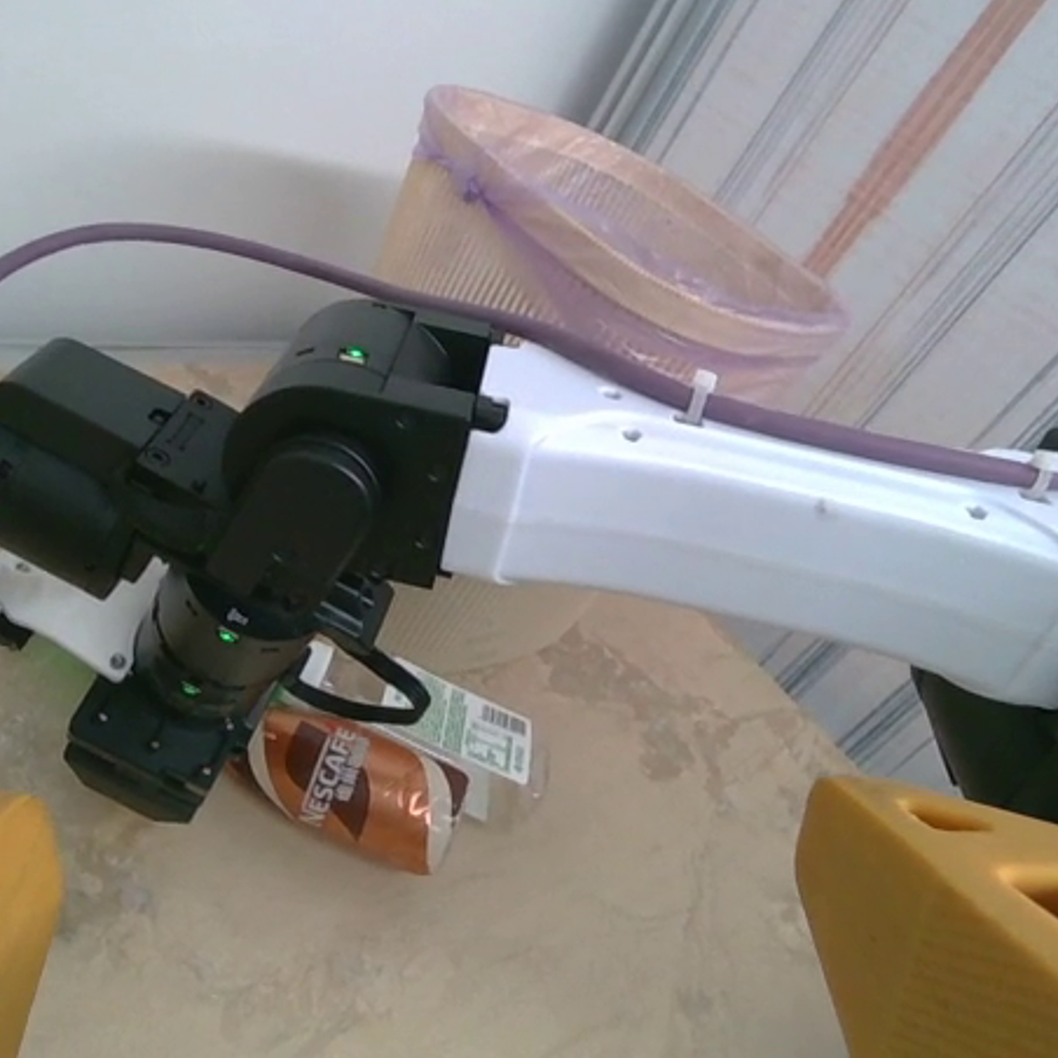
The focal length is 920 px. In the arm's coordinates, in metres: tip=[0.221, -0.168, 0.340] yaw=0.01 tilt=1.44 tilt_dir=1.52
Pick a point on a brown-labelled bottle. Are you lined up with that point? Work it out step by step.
Brown-labelled bottle: pixel (354, 789)
Spot straight below the gripper: below the image
Error right in the image ≈ 0.092 m
Error up in the image ≈ 0.223 m
Image right, in the arm's axes = (cos(yaw), sin(yaw)) = (cos(0.01), sin(0.01)) = (1.000, 0.010)
Image up, in the arm's axes = (-sin(yaw), cos(yaw)) = (-0.010, 1.000)
Move = error right × image right + error up × image up = 0.092 × (1.000, 0.010) + 0.223 × (-0.010, 1.000) = (0.090, 0.224) m
Target = tip + move = (0.221, -0.168) + (0.090, 0.224) = (0.311, 0.056) m
Distance to move = √(0.090² + 0.224²) = 0.241 m
Lined up (within 0.02 m)? 0.241 ≥ 0.02, so no
